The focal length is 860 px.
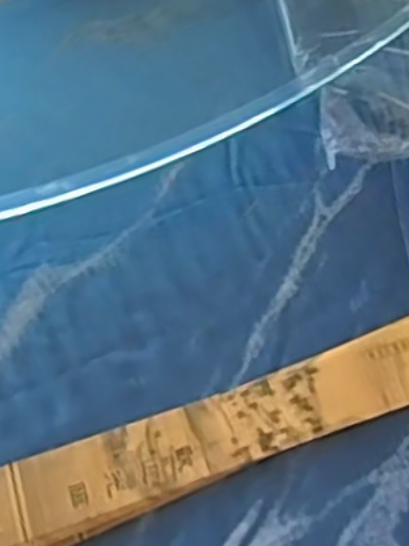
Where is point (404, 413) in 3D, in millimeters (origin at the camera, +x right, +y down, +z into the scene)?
(86, 60, 372)

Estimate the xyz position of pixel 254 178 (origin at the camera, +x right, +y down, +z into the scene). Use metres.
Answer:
(0.024, -0.046, 0.417)

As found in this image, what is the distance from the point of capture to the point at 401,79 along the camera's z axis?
1.402 feet

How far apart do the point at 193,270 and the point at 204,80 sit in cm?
9.6

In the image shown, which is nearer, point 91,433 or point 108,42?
point 91,433

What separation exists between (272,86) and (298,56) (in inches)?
0.81

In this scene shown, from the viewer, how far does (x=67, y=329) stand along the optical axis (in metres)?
0.396

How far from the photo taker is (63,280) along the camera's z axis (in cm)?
40.3

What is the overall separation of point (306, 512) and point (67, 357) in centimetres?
12.2

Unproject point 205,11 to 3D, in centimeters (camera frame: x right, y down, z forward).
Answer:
(0.0, -13.6, 43.9)

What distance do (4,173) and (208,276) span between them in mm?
106

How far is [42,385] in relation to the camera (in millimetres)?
388

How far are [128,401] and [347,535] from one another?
0.350 ft

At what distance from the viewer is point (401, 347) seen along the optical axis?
375mm

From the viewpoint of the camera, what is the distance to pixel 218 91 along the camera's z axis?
417 mm

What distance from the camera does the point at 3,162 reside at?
41.5 centimetres

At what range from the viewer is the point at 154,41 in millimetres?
437

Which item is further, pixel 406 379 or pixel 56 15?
pixel 56 15

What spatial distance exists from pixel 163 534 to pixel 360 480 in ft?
0.272

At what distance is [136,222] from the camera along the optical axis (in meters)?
0.412

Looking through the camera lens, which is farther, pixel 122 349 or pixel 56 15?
pixel 56 15
